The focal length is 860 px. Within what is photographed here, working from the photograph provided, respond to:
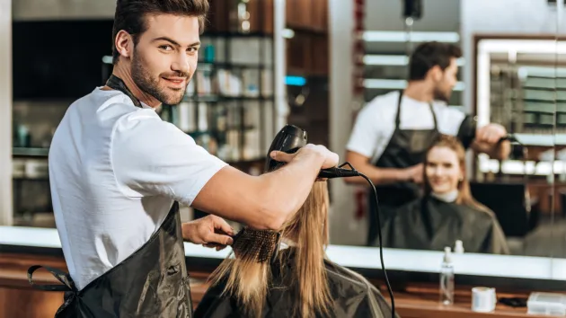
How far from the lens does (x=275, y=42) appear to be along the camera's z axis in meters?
7.29

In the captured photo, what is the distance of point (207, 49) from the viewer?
728cm

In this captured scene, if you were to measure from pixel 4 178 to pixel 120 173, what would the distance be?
10.0ft

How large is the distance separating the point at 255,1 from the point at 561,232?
3147mm

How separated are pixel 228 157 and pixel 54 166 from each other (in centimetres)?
547

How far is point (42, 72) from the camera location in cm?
687

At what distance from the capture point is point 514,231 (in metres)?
5.08

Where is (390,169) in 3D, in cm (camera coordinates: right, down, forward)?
(59, 6, 471)

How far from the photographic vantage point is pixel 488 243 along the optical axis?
4.11 m

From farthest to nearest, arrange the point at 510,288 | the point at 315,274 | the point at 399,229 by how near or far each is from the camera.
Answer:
the point at 399,229
the point at 510,288
the point at 315,274

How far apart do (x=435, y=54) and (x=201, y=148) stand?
3151mm

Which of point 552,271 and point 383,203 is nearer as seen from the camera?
point 552,271

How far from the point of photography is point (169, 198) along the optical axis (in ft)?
5.96

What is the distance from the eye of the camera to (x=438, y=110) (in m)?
4.82

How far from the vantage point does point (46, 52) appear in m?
6.86

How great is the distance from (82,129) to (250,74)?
571cm

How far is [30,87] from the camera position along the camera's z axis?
273 inches

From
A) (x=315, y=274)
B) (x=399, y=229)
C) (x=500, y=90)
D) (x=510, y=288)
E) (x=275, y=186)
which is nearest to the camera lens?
(x=275, y=186)

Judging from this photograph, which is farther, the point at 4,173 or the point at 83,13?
the point at 83,13

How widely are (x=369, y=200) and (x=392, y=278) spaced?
2489 mm

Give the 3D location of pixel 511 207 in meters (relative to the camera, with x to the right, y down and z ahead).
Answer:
(1.32, 0.28, 4.98)

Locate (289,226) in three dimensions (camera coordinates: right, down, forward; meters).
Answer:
(0.02, 0.18, 2.32)
